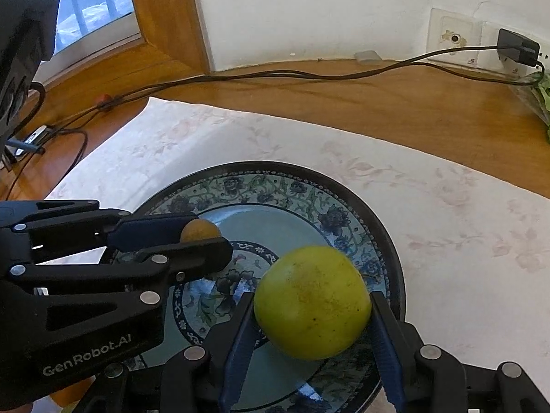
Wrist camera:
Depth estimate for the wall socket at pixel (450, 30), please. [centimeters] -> Roughly 31 cm
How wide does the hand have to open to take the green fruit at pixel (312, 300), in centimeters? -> Roughly 4 cm
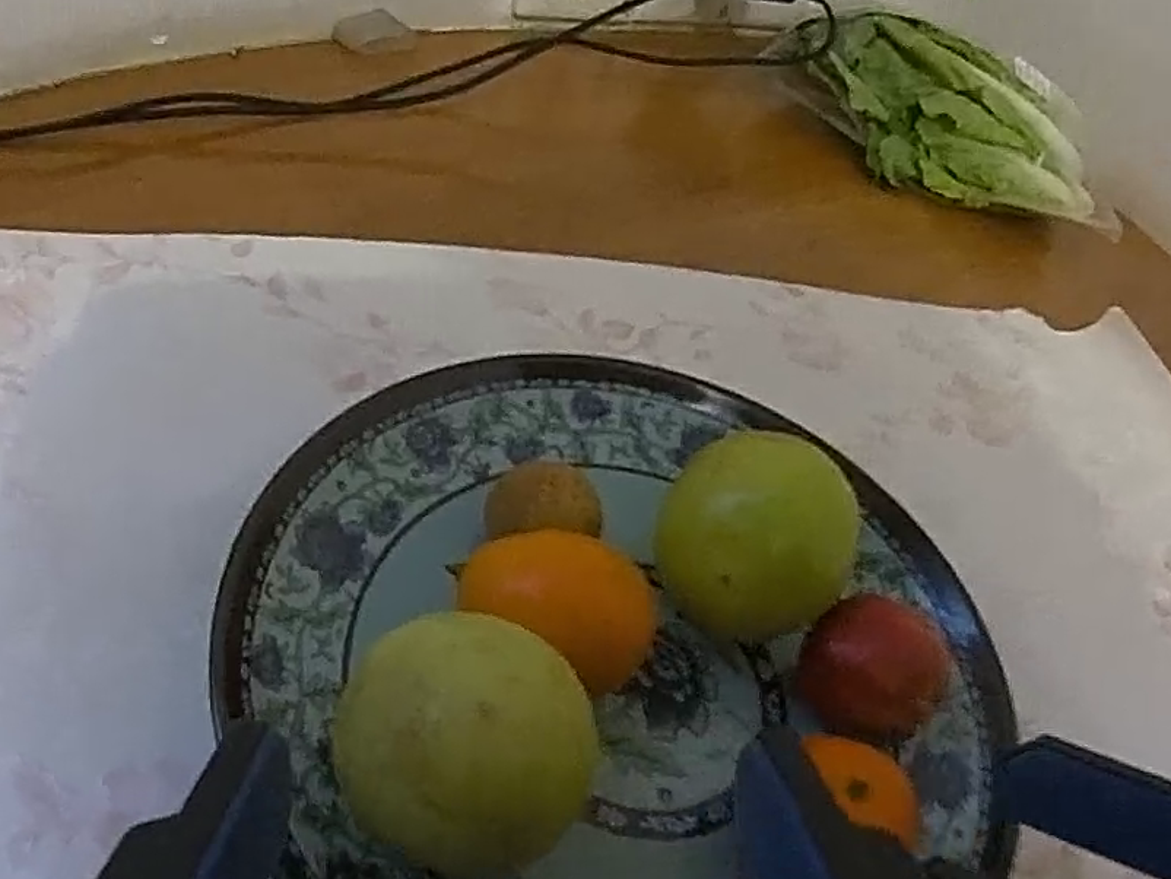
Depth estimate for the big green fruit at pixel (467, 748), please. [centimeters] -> Roughly 13 cm
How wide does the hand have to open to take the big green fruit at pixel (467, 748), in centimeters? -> Roughly 4 cm
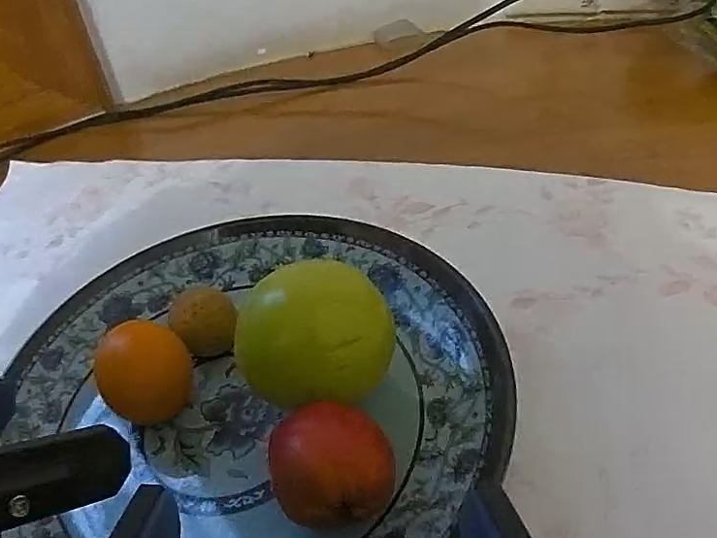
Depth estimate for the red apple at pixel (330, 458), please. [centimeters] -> Roughly 14 cm
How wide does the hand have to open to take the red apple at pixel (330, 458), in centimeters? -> Roughly 3 cm
